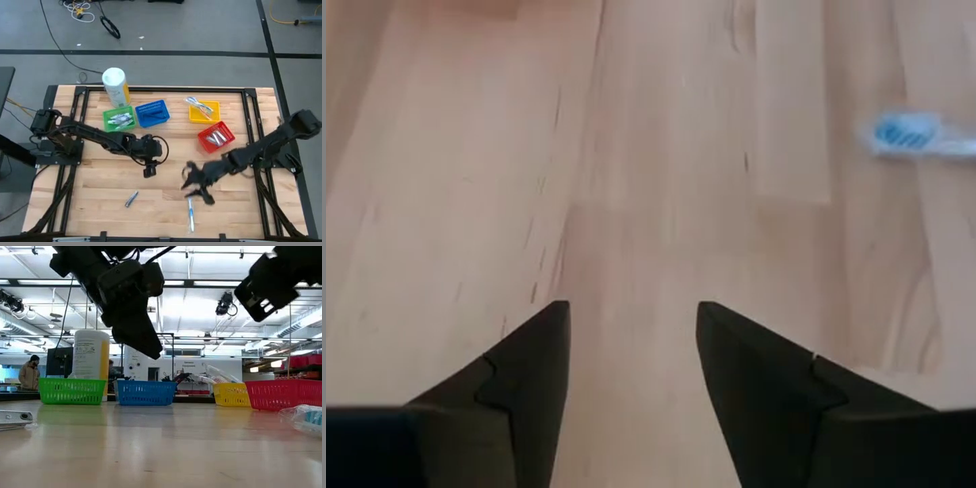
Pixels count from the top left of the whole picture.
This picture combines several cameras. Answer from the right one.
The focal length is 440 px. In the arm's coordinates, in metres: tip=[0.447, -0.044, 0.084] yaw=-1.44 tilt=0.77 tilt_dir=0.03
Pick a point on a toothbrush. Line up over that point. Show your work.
Toothbrush: pixel (943, 139)
Spot straight below the gripper: (601, 372)
Offset right in the picture ≈ 0.196 m
Offset up in the picture ≈ 0.130 m
Picture right, in the arm's axes = (cos(yaw), sin(yaw)) = (cos(-1.44), sin(-1.44)) = (0.130, -0.991)
Picture up, in the arm's axes = (-sin(yaw), cos(yaw)) = (0.991, 0.130)
Move = offset right · picture right + offset up · picture up = 0.196 · (0.130, -0.991) + 0.130 · (0.991, 0.130) = (0.154, -0.177) m
Target = tip + move = (0.447, -0.044) + (0.154, -0.177) = (0.601, -0.221) m
Distance to move = √(0.154² + (-0.177)²) = 0.235 m
Already lined up (within 0.02 m)? 0.235 ≥ 0.02, so no
